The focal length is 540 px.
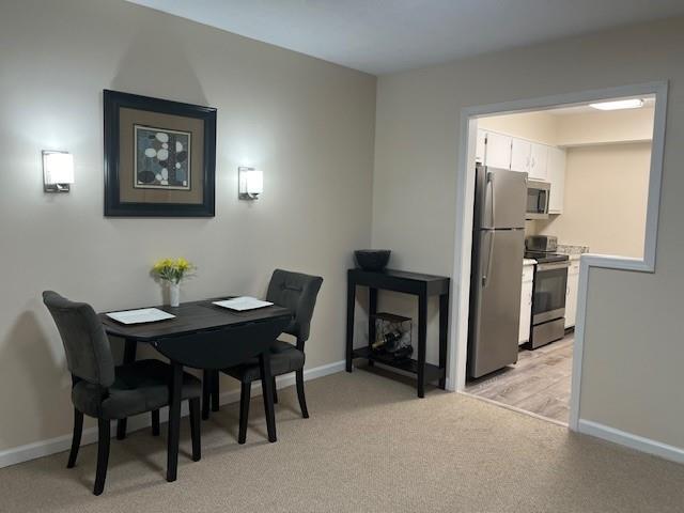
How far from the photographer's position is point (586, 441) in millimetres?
3162

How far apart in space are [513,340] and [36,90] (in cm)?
377

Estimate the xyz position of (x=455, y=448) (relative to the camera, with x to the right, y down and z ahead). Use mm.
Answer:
(641, 1081, 3025)

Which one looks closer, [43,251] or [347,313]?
[43,251]

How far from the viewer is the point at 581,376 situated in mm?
3279

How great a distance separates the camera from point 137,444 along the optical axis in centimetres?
296

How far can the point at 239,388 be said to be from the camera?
3678mm

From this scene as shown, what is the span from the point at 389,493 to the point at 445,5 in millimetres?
2453

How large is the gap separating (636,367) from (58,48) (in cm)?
354

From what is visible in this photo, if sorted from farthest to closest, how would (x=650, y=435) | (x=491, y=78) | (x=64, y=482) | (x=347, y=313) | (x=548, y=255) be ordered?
(x=548, y=255), (x=347, y=313), (x=491, y=78), (x=650, y=435), (x=64, y=482)

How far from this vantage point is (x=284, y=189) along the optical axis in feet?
12.5

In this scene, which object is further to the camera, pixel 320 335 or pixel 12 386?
pixel 320 335

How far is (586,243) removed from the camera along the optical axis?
5.88 m

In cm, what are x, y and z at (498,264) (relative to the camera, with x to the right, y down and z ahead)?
(122, 6, 417)

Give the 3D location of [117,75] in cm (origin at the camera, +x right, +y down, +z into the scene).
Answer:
(-121, -98, 290)

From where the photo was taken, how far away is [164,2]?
9.52ft

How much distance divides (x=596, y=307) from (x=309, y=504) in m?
2.01

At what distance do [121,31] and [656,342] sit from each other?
339cm

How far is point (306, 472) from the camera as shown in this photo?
2.70m

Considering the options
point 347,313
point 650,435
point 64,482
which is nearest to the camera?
point 64,482

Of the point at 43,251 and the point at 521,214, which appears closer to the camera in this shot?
the point at 43,251

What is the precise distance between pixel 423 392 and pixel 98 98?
9.15ft

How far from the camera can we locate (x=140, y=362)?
2902 millimetres
